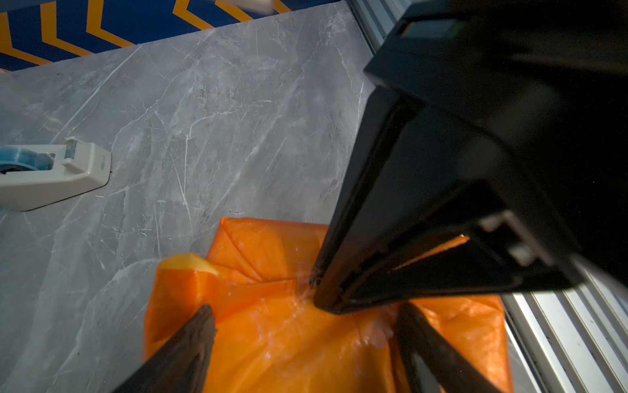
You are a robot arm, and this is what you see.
> I need to know which of the surface at (x=153, y=223) and the surface at (x=252, y=131) is farther from the camera.
surface at (x=252, y=131)
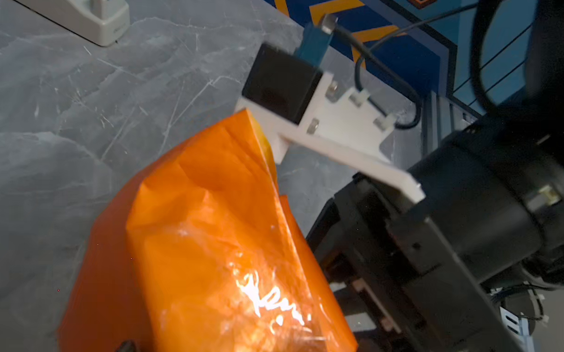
> I need to know which of the surface at (x=551, y=335) and the wrapping paper at (x=225, y=293) is farther from the camera.
surface at (x=551, y=335)
